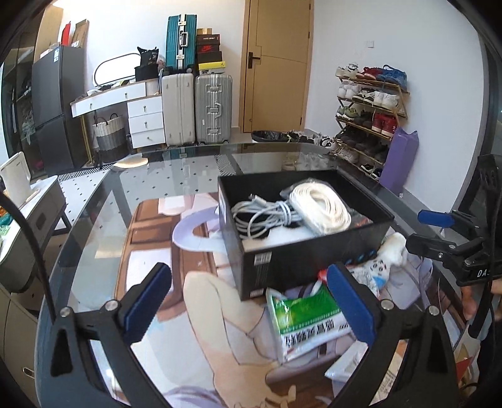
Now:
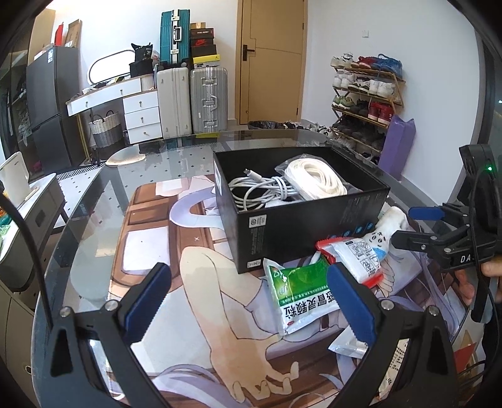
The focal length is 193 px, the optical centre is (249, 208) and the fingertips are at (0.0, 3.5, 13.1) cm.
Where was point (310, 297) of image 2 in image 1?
[310, 326]
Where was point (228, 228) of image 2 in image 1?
[231, 253]
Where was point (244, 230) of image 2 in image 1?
[249, 263]
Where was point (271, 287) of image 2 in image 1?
[273, 316]
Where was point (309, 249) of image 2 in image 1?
[311, 278]
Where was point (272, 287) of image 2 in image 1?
[274, 316]
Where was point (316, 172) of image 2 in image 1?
[321, 198]
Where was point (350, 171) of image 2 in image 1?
[355, 197]
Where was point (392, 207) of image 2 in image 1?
[395, 233]
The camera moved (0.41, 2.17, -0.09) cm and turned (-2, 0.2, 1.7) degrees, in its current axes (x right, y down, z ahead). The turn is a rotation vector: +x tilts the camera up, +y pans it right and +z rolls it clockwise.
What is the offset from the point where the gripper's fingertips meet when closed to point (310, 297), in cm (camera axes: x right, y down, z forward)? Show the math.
Match in image 1: (310, 326)
Lens distortion: too large to triangulate
Depth ≈ 14.2 cm
Right of the camera ≈ 5.0 cm
Down from the camera ≈ 7.4 cm
From the fingertips = (right, down, depth) - fingertips = (5.0, 7.4, 14.2) - (0.0, 3.5, 13.1) = (5.0, 3.9, 1.1) cm
Would the fingertips close on that exact spot? no
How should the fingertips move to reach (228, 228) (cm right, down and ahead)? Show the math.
Match in image 1: (231, 253)
Lens distortion: too large to triangulate
Depth ≈ 18.3 cm
Right of the camera = (x - centre x) · depth / focal length = (228 - 249) · 18.3 / 193 = -2.0 cm
Down from the camera = (y - centre y) · depth / focal length = (228 - 208) · 18.3 / 193 = 1.9 cm
From the fingertips = (right, down, depth) - fingertips = (-2.0, 1.9, 18.3) - (0.0, 3.5, 13.1) = (-2.0, -1.6, 5.2) cm
Would the fingertips close on that exact spot? no
